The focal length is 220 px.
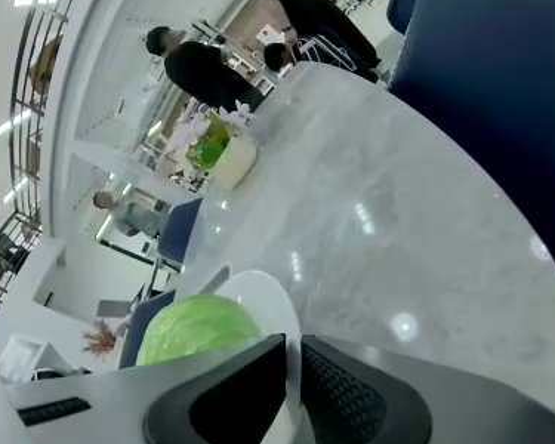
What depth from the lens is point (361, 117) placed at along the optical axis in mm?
257

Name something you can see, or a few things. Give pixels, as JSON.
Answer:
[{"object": "cabbage", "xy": [196, 330]}, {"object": "plate", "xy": [259, 296]}]

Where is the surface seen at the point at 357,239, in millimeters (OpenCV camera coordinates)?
(68, 14, 182)

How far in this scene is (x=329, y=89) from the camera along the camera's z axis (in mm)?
383

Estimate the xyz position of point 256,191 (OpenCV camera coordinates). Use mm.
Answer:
(-40, -58, 424)

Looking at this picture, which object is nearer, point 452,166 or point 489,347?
point 489,347

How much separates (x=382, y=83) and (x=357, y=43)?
35.9cm

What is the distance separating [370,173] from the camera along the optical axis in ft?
0.666

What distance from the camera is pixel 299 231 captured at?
25.5 cm

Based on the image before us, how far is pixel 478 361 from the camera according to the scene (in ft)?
0.249

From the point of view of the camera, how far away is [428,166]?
0.153m

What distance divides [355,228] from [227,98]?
183.8cm

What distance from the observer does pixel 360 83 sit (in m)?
0.300

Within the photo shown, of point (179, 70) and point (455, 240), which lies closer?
point (455, 240)

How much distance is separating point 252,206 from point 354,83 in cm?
27.2

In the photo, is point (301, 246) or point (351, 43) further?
point (351, 43)

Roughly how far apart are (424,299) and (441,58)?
23.9 cm

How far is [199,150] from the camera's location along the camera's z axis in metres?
0.480
